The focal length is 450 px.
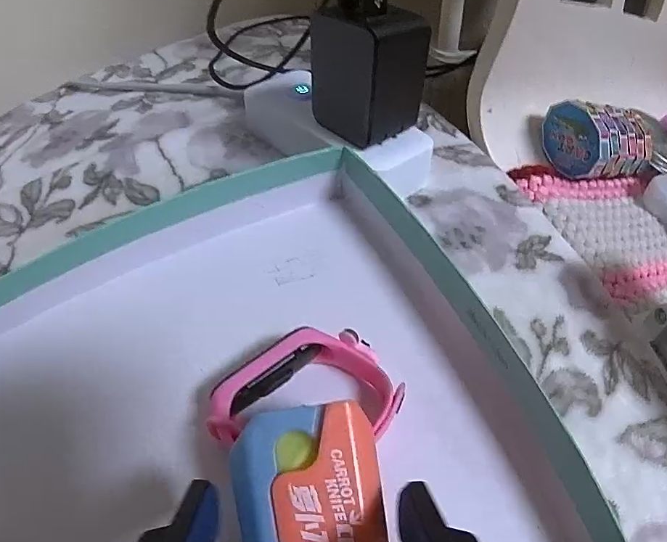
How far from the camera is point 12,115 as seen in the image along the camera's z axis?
1.117 ft

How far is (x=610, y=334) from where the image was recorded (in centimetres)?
18.9

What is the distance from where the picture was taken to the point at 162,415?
0.513ft

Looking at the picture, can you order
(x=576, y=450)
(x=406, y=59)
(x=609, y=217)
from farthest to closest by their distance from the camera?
(x=609, y=217) → (x=406, y=59) → (x=576, y=450)

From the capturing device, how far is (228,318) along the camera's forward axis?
18.5 cm

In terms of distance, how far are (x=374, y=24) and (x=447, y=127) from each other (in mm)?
133

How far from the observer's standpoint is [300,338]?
0.507 feet

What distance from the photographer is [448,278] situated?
0.567ft

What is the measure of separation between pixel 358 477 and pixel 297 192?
0.485 ft

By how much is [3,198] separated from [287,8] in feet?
1.249

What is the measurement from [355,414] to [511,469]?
75 millimetres

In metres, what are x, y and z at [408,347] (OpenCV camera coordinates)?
(0.031, 0.030, 0.178)

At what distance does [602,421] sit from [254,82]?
0.320m

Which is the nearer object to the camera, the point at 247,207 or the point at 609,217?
the point at 247,207

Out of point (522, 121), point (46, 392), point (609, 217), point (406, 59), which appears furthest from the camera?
point (522, 121)

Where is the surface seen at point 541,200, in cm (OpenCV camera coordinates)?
(12.9, -5.0, 26.0)

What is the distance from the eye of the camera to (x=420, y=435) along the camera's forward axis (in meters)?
0.154

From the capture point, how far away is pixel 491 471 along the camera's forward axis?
14.5 cm

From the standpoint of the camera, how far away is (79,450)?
0.145 m

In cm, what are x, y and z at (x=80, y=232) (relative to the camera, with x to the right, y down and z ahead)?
(-14.0, -2.8, 22.5)

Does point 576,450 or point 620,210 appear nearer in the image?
point 576,450

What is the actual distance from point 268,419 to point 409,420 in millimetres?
65

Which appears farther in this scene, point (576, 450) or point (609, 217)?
point (609, 217)
